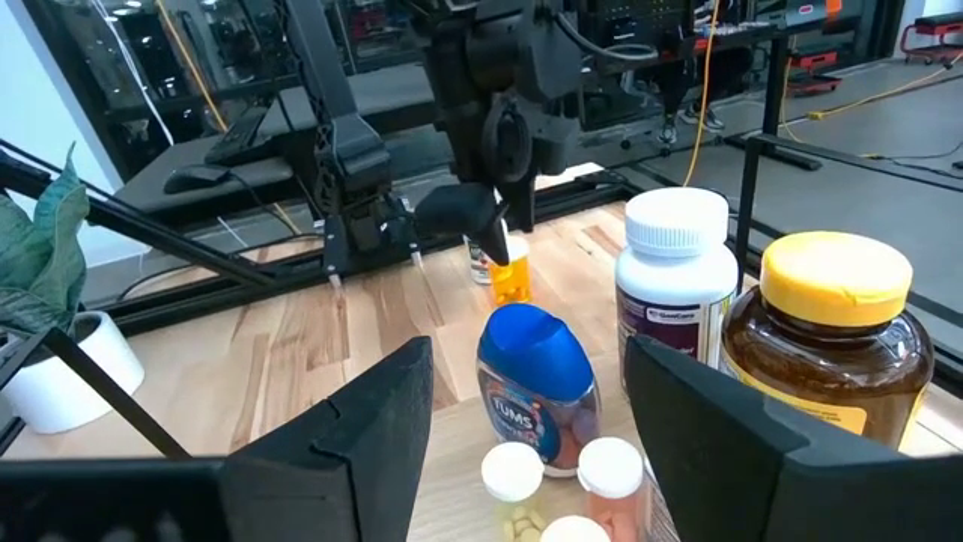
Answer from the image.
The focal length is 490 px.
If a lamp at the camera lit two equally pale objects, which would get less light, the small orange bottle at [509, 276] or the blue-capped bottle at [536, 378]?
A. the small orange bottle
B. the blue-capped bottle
A
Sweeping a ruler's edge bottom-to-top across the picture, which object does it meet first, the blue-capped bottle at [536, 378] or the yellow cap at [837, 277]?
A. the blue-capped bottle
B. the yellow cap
A
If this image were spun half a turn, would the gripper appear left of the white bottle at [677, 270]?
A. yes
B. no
B
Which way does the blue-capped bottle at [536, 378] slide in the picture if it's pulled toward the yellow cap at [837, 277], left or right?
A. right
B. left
A
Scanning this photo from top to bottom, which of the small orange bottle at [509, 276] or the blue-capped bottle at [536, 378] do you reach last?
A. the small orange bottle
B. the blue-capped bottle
B
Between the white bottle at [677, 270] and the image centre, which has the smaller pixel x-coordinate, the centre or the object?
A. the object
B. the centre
B
